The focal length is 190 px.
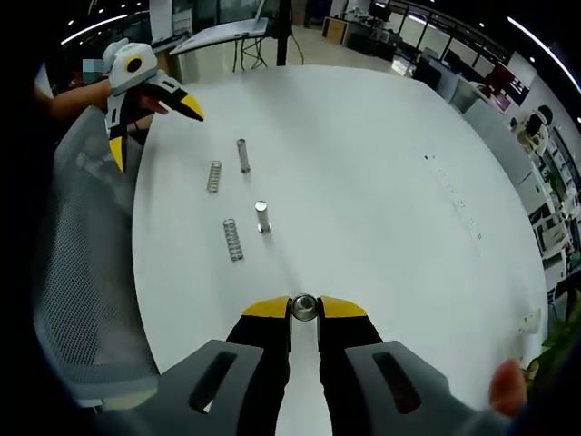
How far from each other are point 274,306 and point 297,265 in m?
0.127

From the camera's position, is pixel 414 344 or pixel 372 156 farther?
pixel 372 156

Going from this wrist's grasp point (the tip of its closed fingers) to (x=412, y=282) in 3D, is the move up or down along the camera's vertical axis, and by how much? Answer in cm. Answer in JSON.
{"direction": "down", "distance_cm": 2.9}

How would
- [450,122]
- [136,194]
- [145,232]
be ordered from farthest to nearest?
[450,122] → [136,194] → [145,232]

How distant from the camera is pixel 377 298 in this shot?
20.9 centimetres

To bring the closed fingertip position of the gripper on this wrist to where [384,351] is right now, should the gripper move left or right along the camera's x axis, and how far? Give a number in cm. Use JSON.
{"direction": "right", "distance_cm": 2.6}

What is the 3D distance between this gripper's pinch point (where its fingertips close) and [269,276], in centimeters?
9.5

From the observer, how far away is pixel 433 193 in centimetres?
30.3

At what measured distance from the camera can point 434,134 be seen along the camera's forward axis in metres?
0.415

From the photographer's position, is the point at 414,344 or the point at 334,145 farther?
the point at 334,145

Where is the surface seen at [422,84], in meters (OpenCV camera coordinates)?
(0.651, -0.686, 0.673)

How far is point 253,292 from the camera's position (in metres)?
0.202

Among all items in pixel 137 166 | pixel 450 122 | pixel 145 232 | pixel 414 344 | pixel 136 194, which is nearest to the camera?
pixel 414 344

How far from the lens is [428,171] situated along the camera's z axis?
0.331m

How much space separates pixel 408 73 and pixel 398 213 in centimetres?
514.7

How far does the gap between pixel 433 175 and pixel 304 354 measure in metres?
0.397

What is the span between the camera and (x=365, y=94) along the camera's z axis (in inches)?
17.95

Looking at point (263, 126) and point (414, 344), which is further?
point (263, 126)

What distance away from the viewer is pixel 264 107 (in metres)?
0.363

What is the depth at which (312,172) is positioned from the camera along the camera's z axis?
289 millimetres

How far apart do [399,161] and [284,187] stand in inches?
9.27

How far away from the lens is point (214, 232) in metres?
0.230

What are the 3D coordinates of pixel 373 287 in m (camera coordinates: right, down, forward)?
(0.094, 0.089, 0.216)

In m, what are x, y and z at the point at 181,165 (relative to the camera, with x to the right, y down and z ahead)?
(-0.197, -0.085, 0.274)

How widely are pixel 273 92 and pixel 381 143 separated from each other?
283mm

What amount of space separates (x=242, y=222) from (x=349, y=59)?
4.319m

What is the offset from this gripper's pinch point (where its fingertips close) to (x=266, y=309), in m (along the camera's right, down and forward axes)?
(-0.021, -0.013, -0.034)
